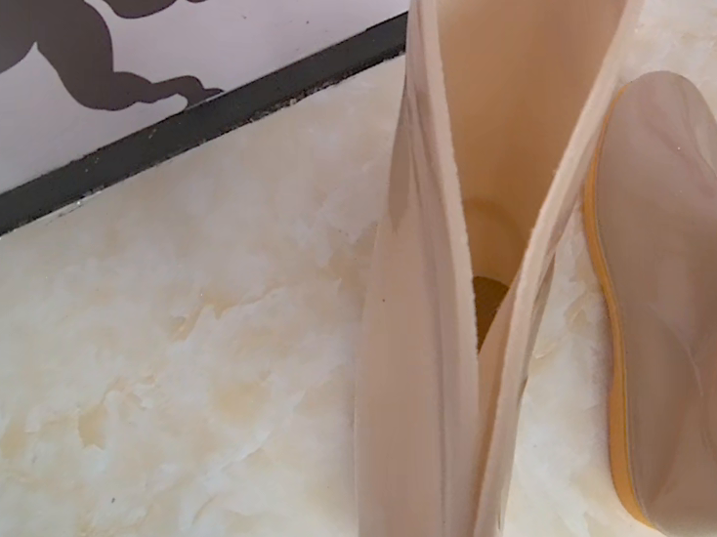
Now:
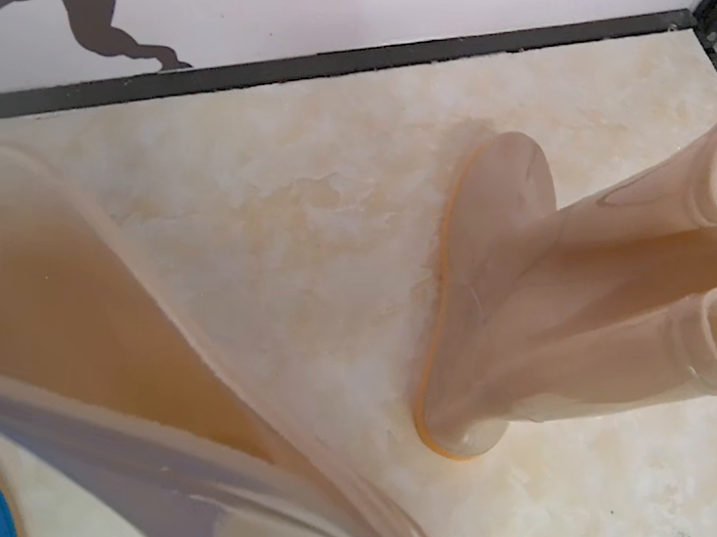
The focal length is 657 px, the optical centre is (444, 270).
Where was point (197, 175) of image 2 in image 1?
[267, 235]
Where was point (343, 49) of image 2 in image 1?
[396, 13]
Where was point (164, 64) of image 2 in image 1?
[189, 99]
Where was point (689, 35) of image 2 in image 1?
out of view
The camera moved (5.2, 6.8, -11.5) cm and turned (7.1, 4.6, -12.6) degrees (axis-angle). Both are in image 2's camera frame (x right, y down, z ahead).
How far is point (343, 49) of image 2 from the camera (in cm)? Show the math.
Same point in image 1: (396, 13)
Lens distortion: small, but non-square pixels can throw off triangulation
Depth: about 59.7 cm
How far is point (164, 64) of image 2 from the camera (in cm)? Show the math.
Same point in image 1: (189, 99)
Lens distortion: small, but non-square pixels can throw off triangulation
Depth: about 53.3 cm
